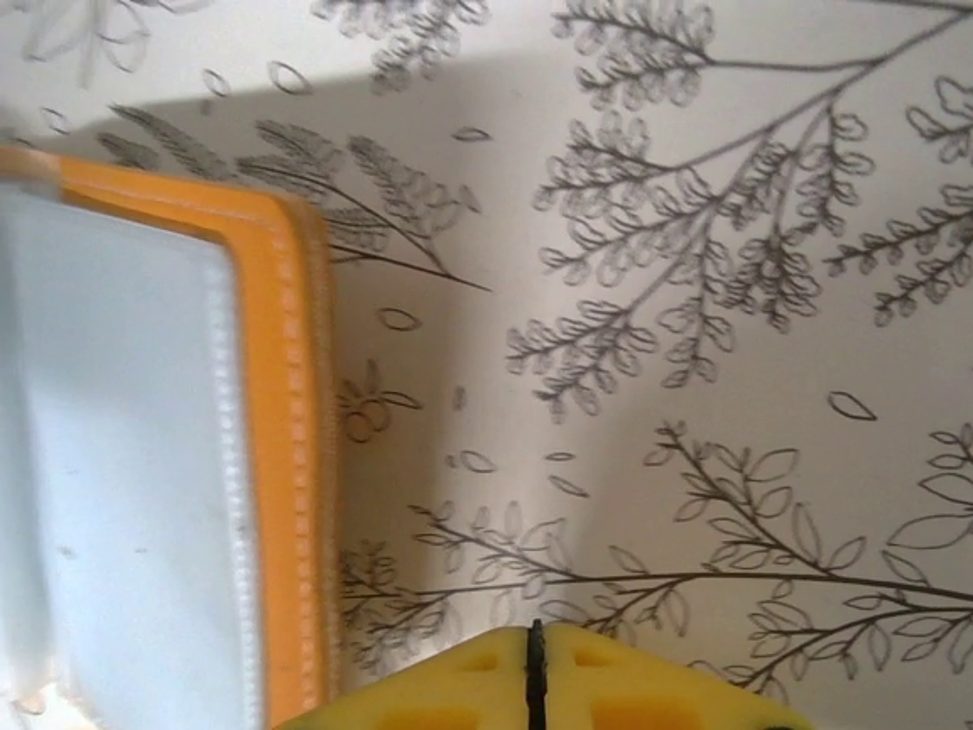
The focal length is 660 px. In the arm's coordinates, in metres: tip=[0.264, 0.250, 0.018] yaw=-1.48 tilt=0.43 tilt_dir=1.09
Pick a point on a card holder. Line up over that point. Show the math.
Card holder: at (159, 502)
Where the gripper would land: (550, 632)
Offset right in the image ≈ -0.048 m
Offset up in the image ≈ 0.023 m
Image right, in the arm's axes = (cos(yaw), sin(yaw)) = (cos(-1.48), sin(-1.48)) = (0.091, -0.996)
Image up, in the arm's axes = (-sin(yaw), cos(yaw)) = (0.996, 0.091)
Move = offset right × image right + offset up × image up = -0.048 × (0.091, -0.996) + 0.023 × (0.996, 0.091) = (0.019, 0.050) m
Goal = tip + move = (0.264, 0.250) + (0.019, 0.050) = (0.283, 0.300) m
Length of the move = √(0.019² + 0.050²) = 0.053 m
Lined up before the move (within 0.02 m)? 0.053 ≥ 0.02, so no
